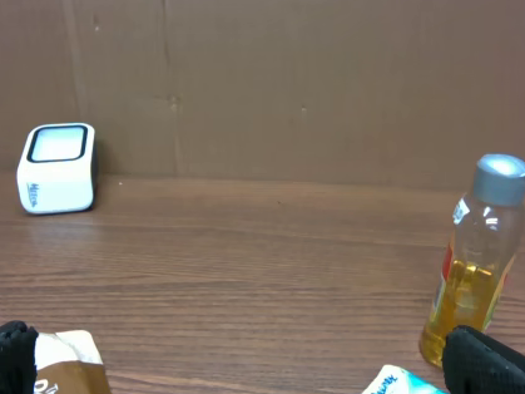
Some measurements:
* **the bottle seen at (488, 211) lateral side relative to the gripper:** right
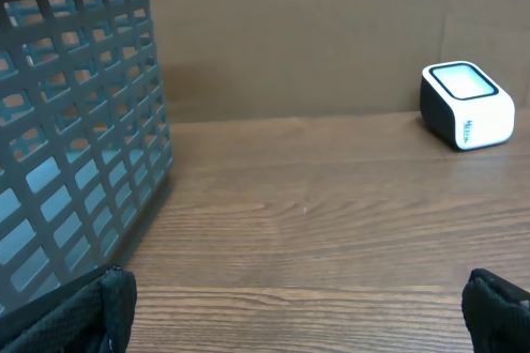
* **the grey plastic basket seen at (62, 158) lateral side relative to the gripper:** left
